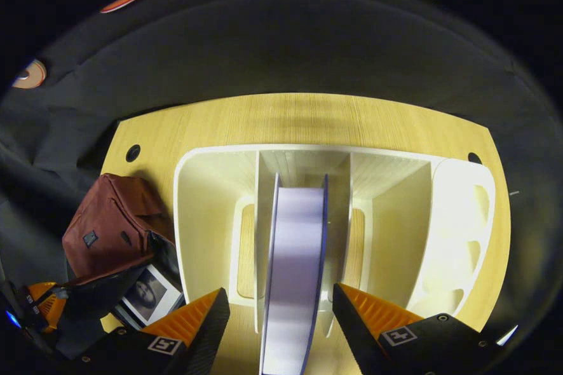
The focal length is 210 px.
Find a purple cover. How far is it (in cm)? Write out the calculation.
Pixel: (291, 272)
Opposite edges: (267, 274), (322, 279)
Size in the image = √((322 - 267)² + (279 - 274)²) = 55 px
Real size ≈ 3.1 cm
Depth = focal length × real size / size in the image = 210 × 3.1 / 55 = 11.8 cm
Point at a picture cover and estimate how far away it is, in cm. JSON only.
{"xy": [149, 295], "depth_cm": 32.2}
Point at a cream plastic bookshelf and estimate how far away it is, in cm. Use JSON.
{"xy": [218, 164], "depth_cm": 20.6}
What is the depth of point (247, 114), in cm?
39.2
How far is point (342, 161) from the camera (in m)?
0.18
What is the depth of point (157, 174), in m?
0.41
